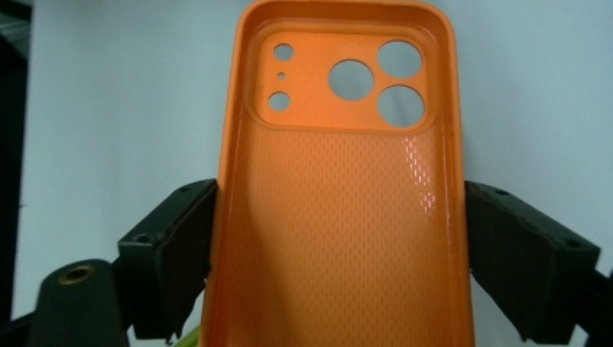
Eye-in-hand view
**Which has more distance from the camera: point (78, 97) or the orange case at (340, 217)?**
point (78, 97)

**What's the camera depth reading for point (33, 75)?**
about 20.2 cm

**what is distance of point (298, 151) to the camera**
about 9.4 cm

